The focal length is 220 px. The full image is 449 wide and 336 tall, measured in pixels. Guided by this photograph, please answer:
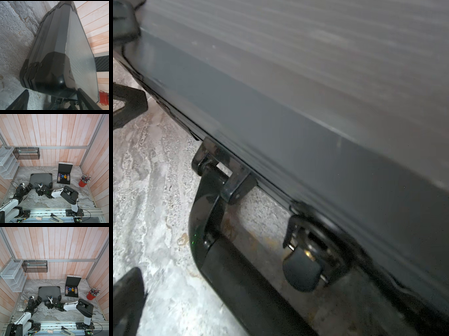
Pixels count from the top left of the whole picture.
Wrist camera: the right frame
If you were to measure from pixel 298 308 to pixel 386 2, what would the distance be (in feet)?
0.443

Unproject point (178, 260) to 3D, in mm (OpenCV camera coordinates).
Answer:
(-72, 60, 149)

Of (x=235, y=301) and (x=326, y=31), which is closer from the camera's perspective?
(x=326, y=31)

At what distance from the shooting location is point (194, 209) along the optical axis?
0.130 meters

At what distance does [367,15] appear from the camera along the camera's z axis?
6.8cm

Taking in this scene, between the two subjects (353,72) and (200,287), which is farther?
(200,287)

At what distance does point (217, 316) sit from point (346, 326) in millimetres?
72

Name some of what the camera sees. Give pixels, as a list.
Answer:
- latch [305,260]

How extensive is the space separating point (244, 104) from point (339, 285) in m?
0.108

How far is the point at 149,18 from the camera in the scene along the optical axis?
92mm

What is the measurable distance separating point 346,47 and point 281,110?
0.025 m

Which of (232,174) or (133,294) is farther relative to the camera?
(232,174)

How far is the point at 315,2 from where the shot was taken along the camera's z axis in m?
0.074

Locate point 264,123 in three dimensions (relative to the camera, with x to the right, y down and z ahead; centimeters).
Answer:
(-0.6, -1.3, 7.0)

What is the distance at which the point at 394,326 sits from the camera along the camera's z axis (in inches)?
3.45

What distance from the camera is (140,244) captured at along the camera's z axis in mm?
157

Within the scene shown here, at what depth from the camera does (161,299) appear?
0.141 m

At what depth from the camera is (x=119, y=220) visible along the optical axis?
0.167 meters
